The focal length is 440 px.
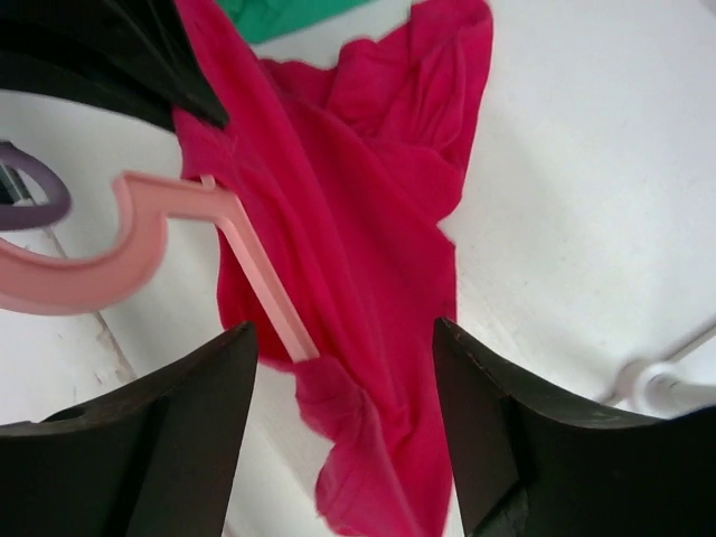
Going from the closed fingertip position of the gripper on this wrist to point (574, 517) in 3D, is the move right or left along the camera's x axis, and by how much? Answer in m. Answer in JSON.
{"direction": "right", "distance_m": 0.034}

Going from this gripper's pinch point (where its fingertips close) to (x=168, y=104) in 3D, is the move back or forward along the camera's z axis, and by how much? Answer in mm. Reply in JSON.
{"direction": "forward", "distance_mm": 49}

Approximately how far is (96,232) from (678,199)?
572mm

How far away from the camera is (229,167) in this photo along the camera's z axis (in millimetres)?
203

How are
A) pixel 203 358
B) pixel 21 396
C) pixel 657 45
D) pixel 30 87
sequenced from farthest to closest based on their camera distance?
1. pixel 657 45
2. pixel 21 396
3. pixel 30 87
4. pixel 203 358

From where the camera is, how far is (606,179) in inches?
17.11

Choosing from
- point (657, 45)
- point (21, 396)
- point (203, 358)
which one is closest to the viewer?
point (203, 358)

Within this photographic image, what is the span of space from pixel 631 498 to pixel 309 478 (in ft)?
1.265

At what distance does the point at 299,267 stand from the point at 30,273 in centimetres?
12.5

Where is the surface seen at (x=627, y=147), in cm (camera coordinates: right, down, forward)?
(26.8, -12.5, 44.0)

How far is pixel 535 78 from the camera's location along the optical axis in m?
0.455

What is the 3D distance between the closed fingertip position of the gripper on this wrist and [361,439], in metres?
0.084

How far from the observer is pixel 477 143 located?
443mm

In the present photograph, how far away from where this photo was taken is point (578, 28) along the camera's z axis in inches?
18.30

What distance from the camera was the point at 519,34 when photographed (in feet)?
1.524

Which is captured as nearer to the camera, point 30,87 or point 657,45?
point 30,87

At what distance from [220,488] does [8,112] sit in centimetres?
52.6

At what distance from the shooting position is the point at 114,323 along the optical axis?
415mm

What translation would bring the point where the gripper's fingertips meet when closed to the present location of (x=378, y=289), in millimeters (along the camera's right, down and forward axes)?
(22, -4, 249)

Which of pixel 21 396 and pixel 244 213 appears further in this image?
pixel 21 396

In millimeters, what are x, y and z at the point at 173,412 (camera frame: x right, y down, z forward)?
(-35, 27, 83)

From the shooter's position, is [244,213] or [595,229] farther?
[595,229]

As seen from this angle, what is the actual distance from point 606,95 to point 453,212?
0.673 feet

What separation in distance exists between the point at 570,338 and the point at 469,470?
35.1 centimetres

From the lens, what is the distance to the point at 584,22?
46.6cm

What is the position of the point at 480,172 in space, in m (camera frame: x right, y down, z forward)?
(0.119, -0.098, 0.438)

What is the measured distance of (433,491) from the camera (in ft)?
1.222
